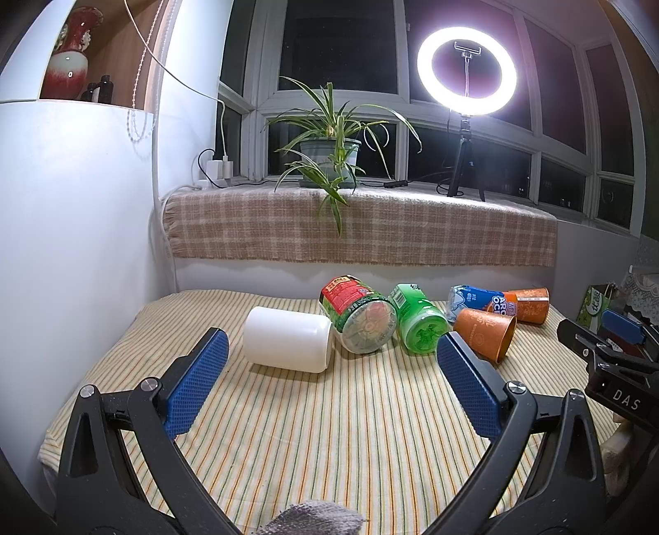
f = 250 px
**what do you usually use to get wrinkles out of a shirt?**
An iron

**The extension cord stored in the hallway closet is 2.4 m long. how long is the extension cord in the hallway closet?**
2.4 m

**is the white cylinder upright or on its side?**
It's lying on its side.

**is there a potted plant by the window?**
Yes, there's a potted plant on the window ledge.

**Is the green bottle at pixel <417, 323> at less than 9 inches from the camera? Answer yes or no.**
No.

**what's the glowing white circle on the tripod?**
A ring light

